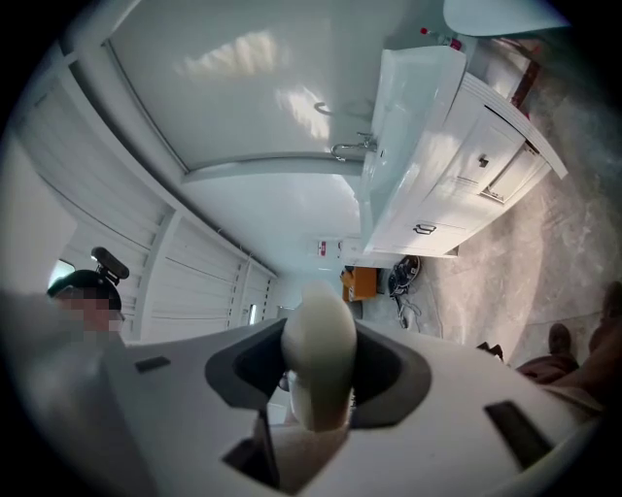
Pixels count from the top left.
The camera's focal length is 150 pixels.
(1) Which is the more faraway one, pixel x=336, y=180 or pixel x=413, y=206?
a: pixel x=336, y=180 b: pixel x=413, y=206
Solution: a
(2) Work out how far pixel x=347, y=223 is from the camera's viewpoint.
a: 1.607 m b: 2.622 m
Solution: a
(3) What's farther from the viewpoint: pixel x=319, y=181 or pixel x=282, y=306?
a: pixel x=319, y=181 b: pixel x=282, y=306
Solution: b
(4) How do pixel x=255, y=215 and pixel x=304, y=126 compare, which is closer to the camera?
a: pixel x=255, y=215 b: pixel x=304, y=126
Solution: b
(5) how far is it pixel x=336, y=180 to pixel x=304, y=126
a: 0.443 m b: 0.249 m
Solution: a
